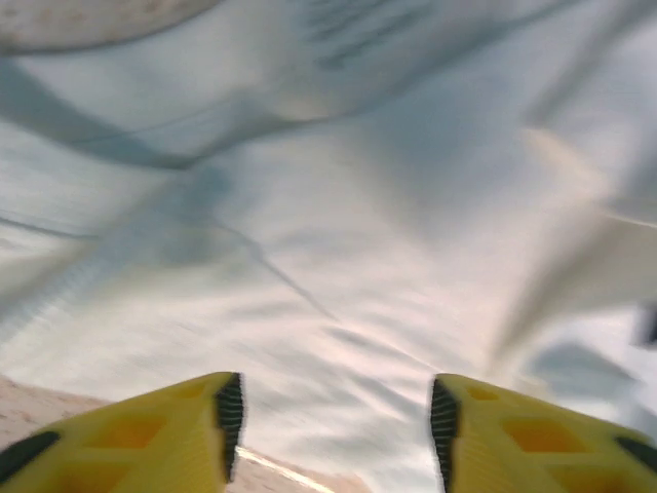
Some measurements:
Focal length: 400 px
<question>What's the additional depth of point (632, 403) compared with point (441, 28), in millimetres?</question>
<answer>96 millimeters</answer>
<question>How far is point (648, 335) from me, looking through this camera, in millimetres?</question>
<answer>174 millimeters</answer>
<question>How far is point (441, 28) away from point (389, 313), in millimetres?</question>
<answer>90 millimeters</answer>
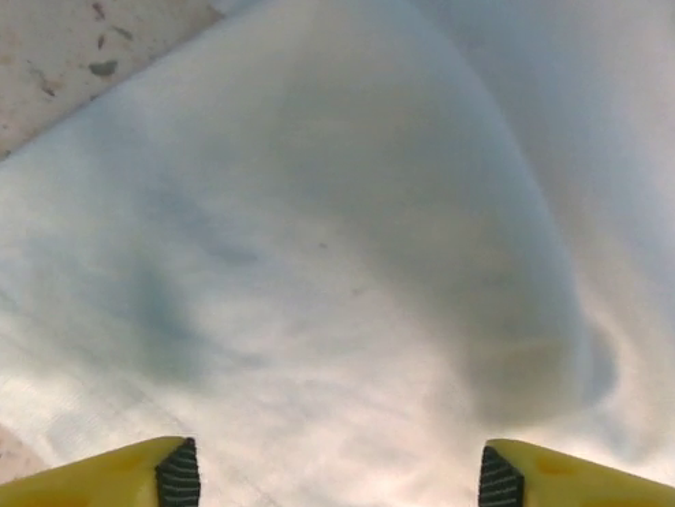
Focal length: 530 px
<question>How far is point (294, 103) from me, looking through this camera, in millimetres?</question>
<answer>92 millimeters</answer>
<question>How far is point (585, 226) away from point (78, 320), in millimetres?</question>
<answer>101 millimeters</answer>
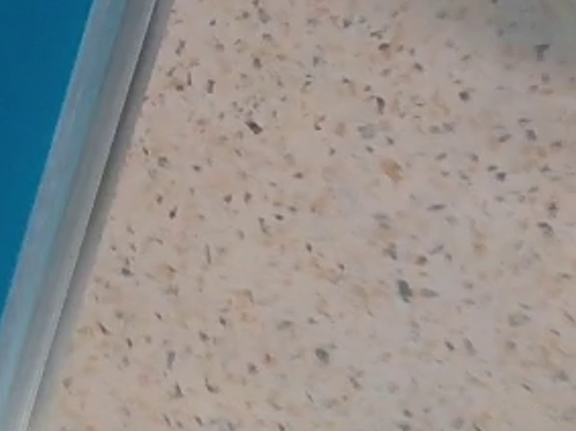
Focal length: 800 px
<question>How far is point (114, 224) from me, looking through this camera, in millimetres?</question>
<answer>230 millimeters</answer>
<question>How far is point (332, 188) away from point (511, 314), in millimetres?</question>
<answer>53 millimeters</answer>
